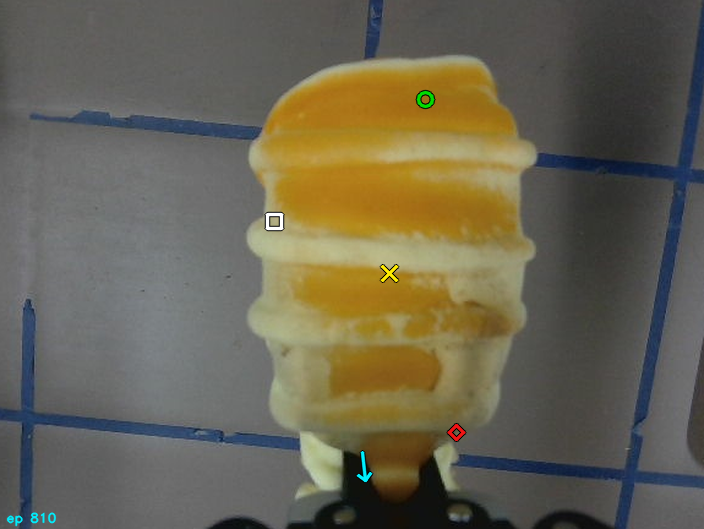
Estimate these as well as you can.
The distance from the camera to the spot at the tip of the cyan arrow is 13.1 cm.
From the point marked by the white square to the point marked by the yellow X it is 3.2 cm.
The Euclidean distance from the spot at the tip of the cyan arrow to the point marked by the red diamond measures 2.9 cm.
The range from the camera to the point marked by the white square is 14.4 cm.
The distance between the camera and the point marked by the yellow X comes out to 13.9 cm.
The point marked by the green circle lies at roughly 14.1 cm from the camera.
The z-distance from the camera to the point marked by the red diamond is 14.6 cm.
